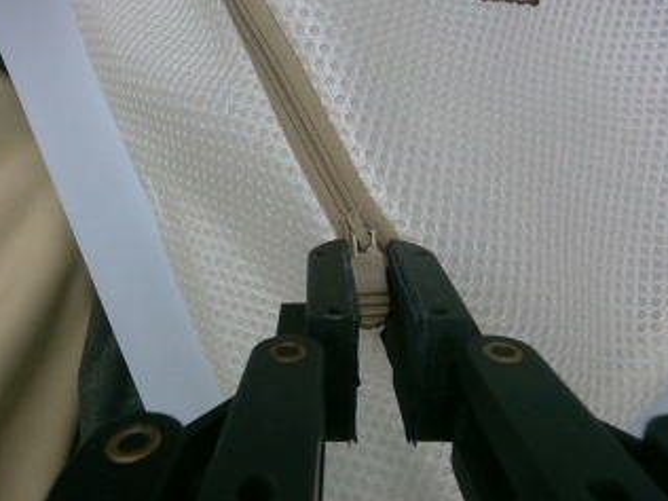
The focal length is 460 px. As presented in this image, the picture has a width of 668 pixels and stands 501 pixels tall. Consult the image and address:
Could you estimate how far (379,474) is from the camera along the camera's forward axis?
11.3 cm

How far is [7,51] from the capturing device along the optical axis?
18.5cm

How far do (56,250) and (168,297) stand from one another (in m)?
0.095

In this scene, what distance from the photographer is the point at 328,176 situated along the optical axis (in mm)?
112

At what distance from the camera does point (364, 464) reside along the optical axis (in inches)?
4.44

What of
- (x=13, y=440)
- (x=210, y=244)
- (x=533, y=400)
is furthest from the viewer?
(x=13, y=440)

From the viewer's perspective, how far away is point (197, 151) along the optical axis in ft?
0.452

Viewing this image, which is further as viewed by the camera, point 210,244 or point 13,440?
point 13,440

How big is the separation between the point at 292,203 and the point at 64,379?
16.0 cm

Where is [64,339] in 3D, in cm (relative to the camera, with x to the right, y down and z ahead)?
(-12.5, 4.1, 21.1)

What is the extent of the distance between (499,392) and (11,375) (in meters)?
0.202

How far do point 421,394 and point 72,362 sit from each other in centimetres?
19.6

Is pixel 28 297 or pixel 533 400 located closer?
pixel 533 400

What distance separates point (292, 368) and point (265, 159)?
0.071 meters

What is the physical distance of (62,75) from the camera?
0.589 feet

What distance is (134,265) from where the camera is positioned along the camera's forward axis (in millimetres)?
160

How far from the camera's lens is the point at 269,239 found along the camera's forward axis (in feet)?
0.419

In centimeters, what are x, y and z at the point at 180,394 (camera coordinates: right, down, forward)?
(-5.2, 4.8, 15.4)

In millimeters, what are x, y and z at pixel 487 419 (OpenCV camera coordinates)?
(20, 22, 60)

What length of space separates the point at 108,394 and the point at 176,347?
0.077 metres

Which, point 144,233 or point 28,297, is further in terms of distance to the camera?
point 28,297

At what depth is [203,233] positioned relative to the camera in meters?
0.142

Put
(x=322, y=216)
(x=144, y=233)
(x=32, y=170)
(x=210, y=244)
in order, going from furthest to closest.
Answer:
(x=32, y=170), (x=144, y=233), (x=210, y=244), (x=322, y=216)
